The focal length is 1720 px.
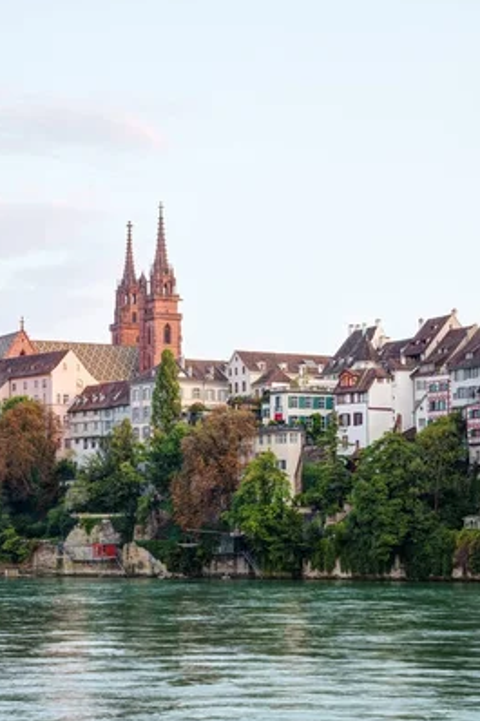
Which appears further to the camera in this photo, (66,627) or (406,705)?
(66,627)

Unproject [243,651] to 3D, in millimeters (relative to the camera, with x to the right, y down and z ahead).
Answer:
(121, 9738, 57470)

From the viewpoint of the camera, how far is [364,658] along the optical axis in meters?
53.5

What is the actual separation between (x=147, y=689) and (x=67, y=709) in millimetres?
4471

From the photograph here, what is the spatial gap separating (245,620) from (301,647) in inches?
594

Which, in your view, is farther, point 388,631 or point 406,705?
point 388,631

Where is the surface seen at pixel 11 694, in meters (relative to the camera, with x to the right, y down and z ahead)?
(-5.93, 8.69, 44.53)

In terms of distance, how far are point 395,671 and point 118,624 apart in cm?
2490

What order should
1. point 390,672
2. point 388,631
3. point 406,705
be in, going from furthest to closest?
point 388,631, point 390,672, point 406,705

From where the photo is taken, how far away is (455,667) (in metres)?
50.0

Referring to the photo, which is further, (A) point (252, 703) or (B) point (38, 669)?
(B) point (38, 669)

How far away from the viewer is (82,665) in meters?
52.5

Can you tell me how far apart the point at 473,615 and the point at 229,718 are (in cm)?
3445

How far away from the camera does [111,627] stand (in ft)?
230

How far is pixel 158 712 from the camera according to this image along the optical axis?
4066 cm

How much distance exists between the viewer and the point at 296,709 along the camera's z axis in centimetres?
4128

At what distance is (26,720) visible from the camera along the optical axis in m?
39.5

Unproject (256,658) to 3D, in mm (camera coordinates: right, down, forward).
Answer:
(517, 9455, 54447)

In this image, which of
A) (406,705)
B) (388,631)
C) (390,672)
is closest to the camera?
(406,705)

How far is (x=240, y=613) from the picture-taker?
79.2 meters

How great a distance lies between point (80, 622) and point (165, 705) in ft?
106

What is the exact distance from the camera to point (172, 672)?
49.9 meters

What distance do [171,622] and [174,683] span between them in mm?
26188
